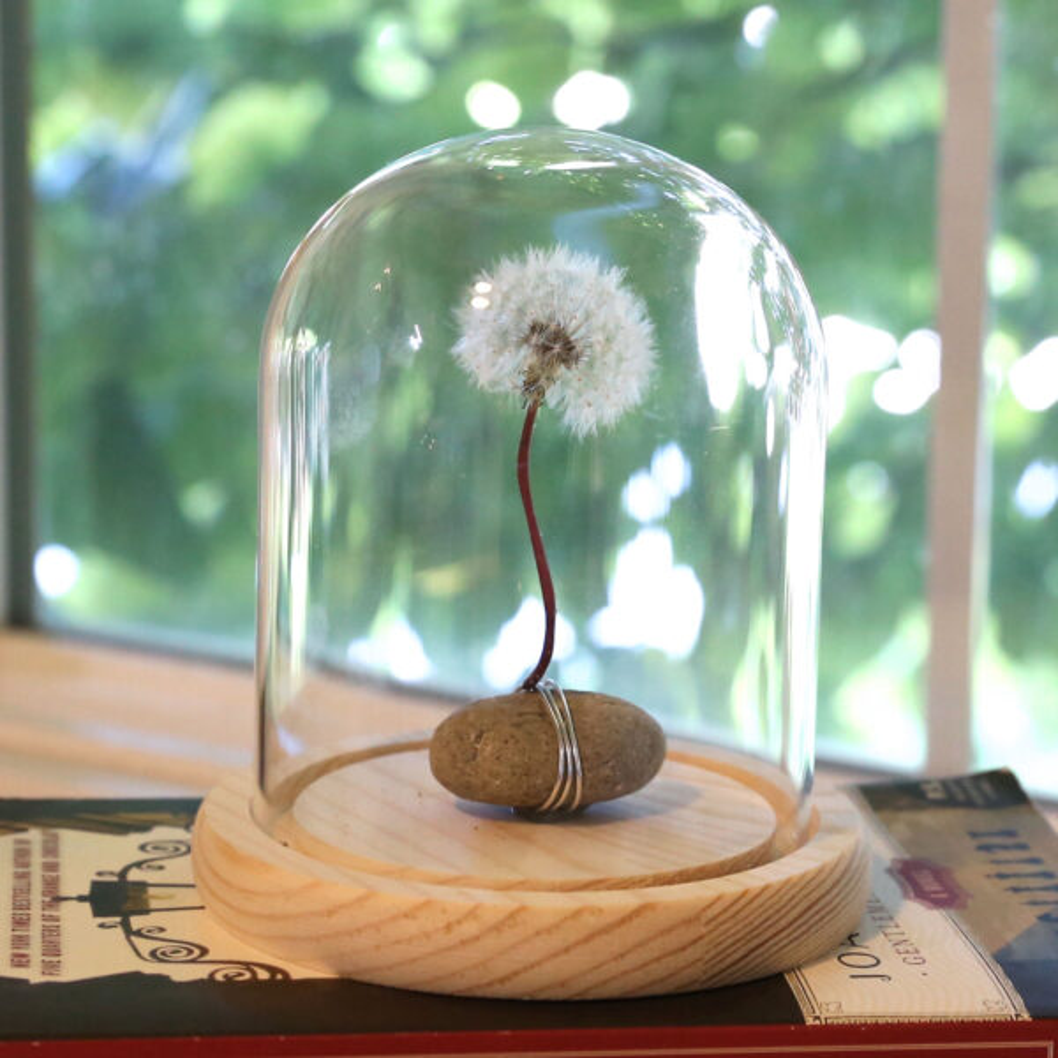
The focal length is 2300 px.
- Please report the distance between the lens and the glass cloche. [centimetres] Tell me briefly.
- It's 45.1 cm away.
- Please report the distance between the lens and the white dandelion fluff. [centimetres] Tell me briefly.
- It's 42.6 cm away.
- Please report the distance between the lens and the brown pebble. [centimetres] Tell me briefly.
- It's 41.6 cm away.
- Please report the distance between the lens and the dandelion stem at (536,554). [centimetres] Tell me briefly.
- It's 44.3 cm away.
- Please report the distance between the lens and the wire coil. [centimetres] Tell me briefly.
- It's 41.8 cm away.
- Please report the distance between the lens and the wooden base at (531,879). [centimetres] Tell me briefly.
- It's 39.3 cm away.
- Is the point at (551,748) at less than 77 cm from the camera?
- Yes.
